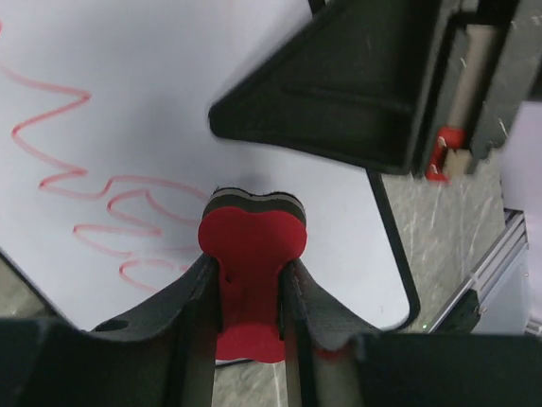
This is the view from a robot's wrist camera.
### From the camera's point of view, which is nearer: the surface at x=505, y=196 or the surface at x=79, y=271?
The surface at x=79, y=271 is closer.

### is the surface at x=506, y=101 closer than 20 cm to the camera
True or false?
true

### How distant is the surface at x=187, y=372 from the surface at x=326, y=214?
About 11.8 cm, straight-line.

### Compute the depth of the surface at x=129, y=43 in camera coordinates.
I'd estimate 14.8 cm.

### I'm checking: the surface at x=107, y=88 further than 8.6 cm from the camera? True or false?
true

